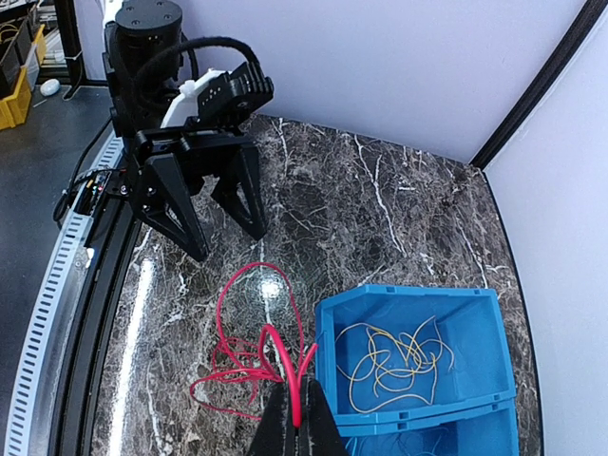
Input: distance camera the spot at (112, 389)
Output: 32.4 centimetres
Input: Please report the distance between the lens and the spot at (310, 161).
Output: 59.3 centimetres
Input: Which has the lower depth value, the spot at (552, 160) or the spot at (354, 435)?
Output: the spot at (354, 435)
